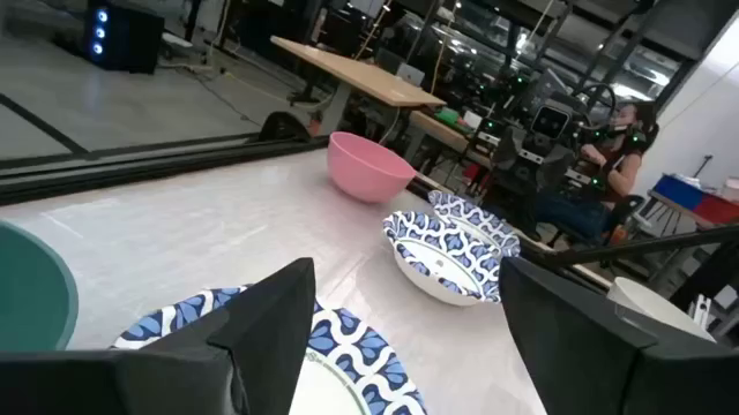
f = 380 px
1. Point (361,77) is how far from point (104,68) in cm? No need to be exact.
233
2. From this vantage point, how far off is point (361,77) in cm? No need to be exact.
231
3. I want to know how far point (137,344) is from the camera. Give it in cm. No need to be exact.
20
